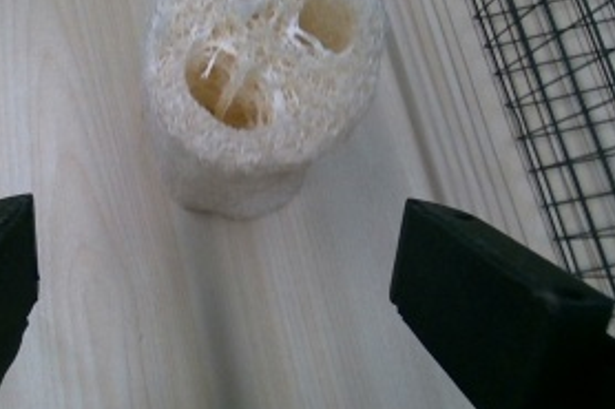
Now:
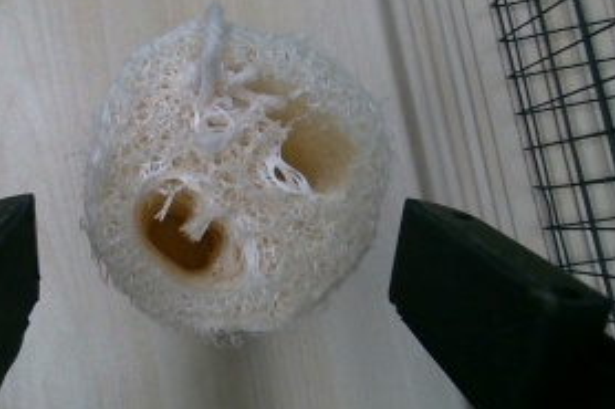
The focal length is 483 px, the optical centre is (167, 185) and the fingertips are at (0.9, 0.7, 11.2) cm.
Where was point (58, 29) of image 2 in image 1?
out of view
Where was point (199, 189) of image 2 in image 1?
[234, 52]
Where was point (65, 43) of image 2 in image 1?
[94, 7]
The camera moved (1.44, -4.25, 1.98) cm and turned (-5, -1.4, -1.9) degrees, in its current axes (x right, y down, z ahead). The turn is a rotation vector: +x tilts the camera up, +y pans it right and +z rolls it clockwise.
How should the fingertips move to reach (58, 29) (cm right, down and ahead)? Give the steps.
In image 1: out of view, so can't triangulate
Estimated depth ≈ 18.2 cm
Right of the camera = (x - centre x) · depth / focal length = (58 - 167) · 18.2 / 483 = -4.1 cm
Down from the camera = (y - centre y) · depth / focal length = (29 - 185) · 18.2 / 483 = -5.9 cm
From the fingertips = (right, down, depth) - fingertips = (-4.1, -5.9, 18.2) - (0.9, 0.7, 11.2) = (-5.0, -6.6, 7.0) cm
Would closing now pinch that exact spot? no
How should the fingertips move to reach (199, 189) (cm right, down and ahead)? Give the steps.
In image 1: (234, 52)
Lens distortion: small
Without the rotation = (234, 52) rotated by (5, 1.4, 1.9) degrees = (253, 7)
Parallax in y = 7 - 189 = -182 px
Pixels from centre = 7 - 185 = -178 px
Depth = (focal length · move down - pixels from centre · move ahead) / parallax = (483 · (-4.25) - (-178) · 1.98) / (-182) = (-2052.75 - (-352.44)) / (-182) = -1700.31 / (-182) = 9.3 cm
Right of the camera = (x - centre x) · depth / focal length = (199 - 167) · 9.3 / 483 = 0.6 cm
Down from the camera = (y - centre y) · depth / focal length = (189 - 185) · 9.3 / 483 = 0.1 cm
From the fingertips = (right, down, depth) - fingertips = (0.6, 0.1, 9.3) - (0.9, 0.7, 11.2) = (-0.3, -0.6, -1.9) cm
Would closing now pinch that exact spot? maybe
